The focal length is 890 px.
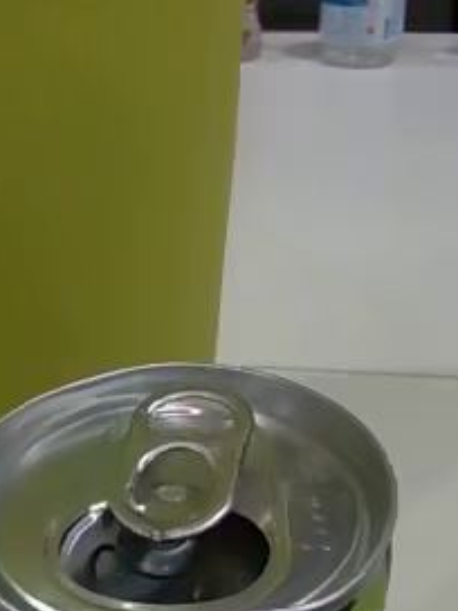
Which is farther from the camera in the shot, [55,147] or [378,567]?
[55,147]

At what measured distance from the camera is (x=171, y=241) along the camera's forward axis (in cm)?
16.6

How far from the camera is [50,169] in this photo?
13.9 cm

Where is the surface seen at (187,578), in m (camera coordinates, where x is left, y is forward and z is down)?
(0.004, 0.093, 0.030)

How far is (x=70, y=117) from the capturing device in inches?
5.42

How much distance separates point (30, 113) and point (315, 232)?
0.320 m

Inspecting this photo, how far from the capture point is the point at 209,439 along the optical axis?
0.111 metres

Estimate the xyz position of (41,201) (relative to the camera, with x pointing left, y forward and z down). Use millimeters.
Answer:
(29, 140, -16)

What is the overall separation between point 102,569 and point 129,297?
72mm

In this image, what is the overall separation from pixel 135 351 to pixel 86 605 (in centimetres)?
8.2

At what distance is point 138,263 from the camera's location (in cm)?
15.9

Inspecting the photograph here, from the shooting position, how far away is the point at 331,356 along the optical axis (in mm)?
334

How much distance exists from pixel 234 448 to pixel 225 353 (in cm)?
22.6

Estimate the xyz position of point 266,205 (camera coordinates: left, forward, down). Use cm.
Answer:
(-1.9, 47.8, -5.0)

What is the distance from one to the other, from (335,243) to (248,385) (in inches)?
12.47

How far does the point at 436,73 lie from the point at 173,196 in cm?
62.6

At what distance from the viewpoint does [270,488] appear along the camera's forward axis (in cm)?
10.5

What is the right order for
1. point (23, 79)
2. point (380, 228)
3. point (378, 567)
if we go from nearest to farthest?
point (378, 567), point (23, 79), point (380, 228)

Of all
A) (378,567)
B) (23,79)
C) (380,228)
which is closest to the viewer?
(378,567)

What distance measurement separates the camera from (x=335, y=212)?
46.7 centimetres

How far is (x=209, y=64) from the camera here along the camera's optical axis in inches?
6.29

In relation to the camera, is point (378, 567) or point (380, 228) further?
point (380, 228)

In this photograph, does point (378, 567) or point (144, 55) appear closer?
point (378, 567)
